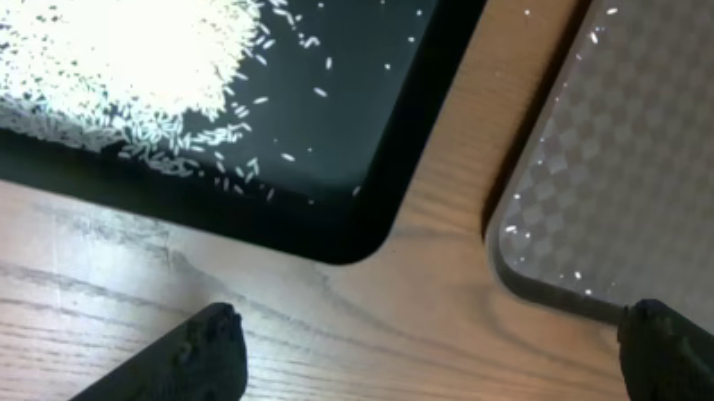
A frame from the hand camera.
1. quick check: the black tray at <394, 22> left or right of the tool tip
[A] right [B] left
B
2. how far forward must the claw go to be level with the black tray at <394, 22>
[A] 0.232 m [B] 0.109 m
A
